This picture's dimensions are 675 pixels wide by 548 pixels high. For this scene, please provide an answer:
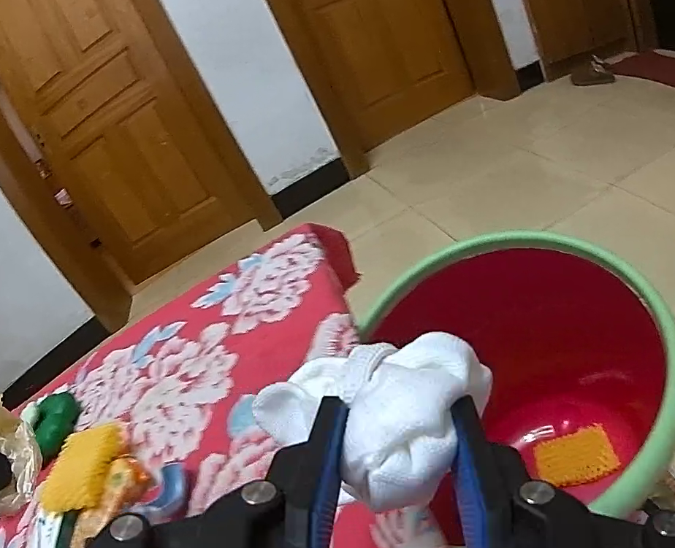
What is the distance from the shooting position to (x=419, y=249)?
135.5 centimetres

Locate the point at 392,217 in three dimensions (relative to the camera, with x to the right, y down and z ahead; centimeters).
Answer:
(19.3, -20.0, 157.7)

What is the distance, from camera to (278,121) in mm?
1783

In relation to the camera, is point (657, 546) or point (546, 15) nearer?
point (657, 546)

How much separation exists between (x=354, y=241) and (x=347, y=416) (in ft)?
4.772

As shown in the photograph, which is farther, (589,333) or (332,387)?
(589,333)

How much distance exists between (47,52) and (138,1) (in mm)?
588

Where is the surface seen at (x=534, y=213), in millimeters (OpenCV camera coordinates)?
(581, -186, 1238)

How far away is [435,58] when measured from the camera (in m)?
2.096

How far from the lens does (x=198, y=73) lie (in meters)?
1.593

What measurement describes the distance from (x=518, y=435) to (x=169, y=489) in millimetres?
356

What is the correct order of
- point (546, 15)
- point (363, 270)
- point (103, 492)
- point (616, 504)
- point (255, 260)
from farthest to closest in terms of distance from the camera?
1. point (546, 15)
2. point (363, 270)
3. point (255, 260)
4. point (103, 492)
5. point (616, 504)

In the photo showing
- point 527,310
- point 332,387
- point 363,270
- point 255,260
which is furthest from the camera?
point 363,270

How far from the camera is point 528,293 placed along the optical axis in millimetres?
341

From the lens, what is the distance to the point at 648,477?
0.156 m

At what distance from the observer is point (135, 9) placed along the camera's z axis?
1.544 meters

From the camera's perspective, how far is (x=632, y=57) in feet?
6.235

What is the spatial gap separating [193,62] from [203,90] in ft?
0.419

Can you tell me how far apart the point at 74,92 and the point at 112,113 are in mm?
235

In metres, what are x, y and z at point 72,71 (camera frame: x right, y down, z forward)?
(-1.231, -0.919, 1.635)

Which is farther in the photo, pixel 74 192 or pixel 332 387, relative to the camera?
pixel 74 192

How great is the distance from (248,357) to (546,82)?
2.292 metres

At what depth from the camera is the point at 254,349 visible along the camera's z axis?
0.360m
